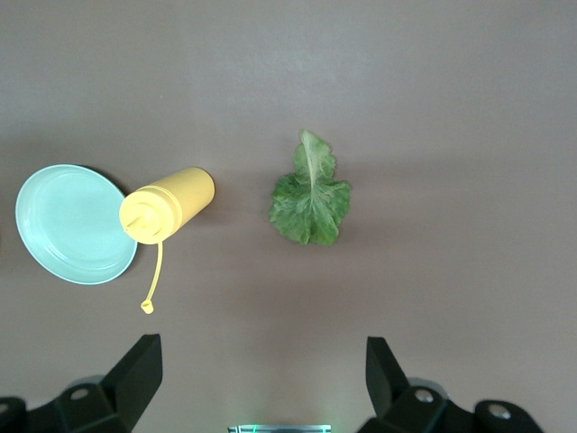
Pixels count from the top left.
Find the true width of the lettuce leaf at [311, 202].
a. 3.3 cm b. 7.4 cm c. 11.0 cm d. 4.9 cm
c. 11.0 cm

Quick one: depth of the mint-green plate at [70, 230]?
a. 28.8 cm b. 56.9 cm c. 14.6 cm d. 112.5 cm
b. 56.9 cm

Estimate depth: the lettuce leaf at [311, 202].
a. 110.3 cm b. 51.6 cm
b. 51.6 cm

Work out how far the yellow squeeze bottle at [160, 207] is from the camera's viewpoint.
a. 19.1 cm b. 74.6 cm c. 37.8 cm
c. 37.8 cm

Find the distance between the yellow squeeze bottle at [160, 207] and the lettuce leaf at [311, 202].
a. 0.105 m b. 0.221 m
b. 0.221 m

